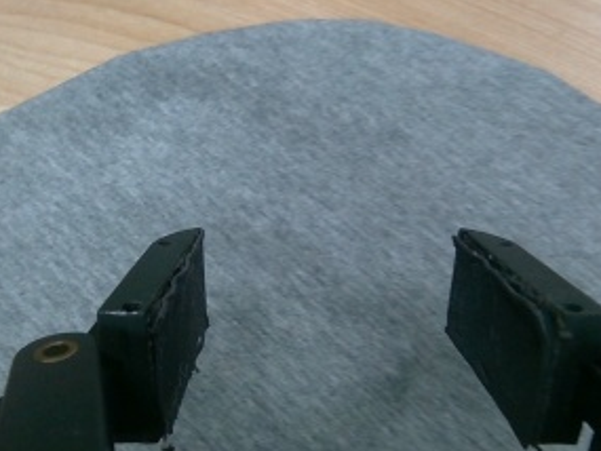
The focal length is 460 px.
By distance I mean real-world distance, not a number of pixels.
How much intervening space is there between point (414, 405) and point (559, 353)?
5.2cm

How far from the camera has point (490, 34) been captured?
166 mm

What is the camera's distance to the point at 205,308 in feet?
0.37

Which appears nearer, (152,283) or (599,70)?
(152,283)

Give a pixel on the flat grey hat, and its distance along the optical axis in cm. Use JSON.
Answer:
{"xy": [319, 138], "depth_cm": 13.7}

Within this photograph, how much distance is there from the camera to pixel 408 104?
144mm

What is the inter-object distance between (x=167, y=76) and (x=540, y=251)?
0.12 meters

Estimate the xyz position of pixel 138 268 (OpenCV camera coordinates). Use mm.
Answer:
(-27, 7, 77)

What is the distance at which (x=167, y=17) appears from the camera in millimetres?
160

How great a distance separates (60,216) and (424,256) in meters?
0.10

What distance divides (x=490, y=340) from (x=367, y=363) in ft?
0.12

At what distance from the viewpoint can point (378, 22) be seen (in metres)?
0.17

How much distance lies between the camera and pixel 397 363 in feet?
0.37

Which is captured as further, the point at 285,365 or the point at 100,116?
the point at 100,116

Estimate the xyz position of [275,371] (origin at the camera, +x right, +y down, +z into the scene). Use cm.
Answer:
(-0.6, 3.6, 11.1)

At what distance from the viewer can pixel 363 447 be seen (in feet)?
0.34

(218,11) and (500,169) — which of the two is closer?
(500,169)

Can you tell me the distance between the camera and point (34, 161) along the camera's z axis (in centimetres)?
12.9
